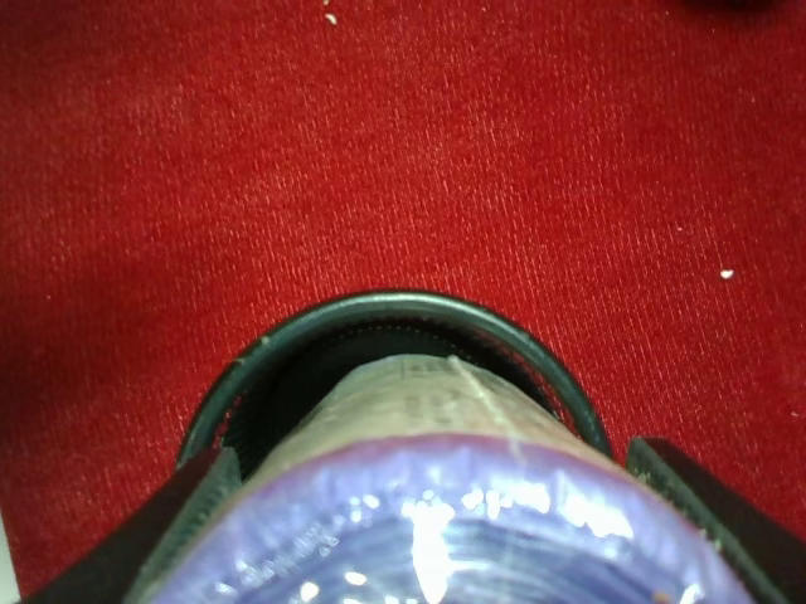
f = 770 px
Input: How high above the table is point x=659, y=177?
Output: 0.000 meters
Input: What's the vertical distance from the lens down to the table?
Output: 0.248 meters
